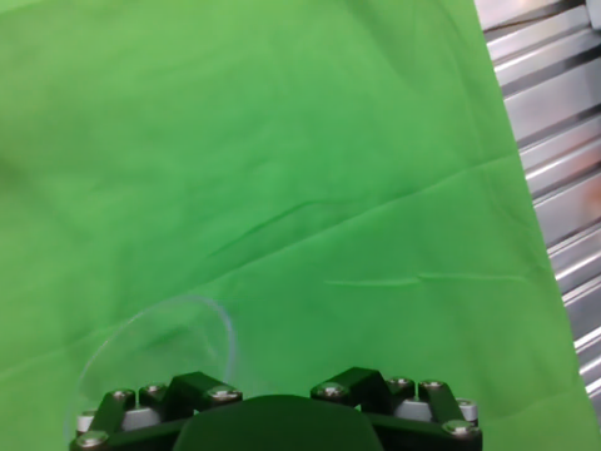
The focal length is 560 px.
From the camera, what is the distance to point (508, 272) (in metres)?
0.402

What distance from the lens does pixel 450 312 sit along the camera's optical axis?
0.393m

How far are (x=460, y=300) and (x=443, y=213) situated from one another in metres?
0.062

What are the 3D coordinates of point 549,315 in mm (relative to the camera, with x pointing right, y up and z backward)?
(179, -64, -414)

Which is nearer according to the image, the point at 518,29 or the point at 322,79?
the point at 322,79

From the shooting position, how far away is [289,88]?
1.128ft

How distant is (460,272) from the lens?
391mm

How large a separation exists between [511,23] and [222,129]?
8.36 inches

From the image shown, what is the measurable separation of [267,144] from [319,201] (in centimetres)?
4.9

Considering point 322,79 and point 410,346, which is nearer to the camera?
point 322,79

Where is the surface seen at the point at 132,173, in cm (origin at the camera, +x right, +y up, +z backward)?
(-9.6, 3.0, -32.1)

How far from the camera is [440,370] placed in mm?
395

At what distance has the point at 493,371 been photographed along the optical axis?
40.7 centimetres

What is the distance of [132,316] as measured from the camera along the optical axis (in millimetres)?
329

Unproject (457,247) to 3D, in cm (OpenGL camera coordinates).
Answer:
(10.7, -1.5, -38.9)

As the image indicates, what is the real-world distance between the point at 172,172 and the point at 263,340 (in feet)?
0.389

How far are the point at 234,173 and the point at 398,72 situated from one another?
125mm

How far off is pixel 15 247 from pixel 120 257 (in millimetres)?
55

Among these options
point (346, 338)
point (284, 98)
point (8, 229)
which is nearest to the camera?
point (8, 229)

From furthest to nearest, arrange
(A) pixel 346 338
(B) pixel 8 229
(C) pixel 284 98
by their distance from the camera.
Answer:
(A) pixel 346 338 > (C) pixel 284 98 > (B) pixel 8 229

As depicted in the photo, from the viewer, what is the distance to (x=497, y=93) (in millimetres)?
382

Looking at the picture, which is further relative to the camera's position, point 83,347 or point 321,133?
point 321,133

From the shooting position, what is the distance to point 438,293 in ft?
1.275
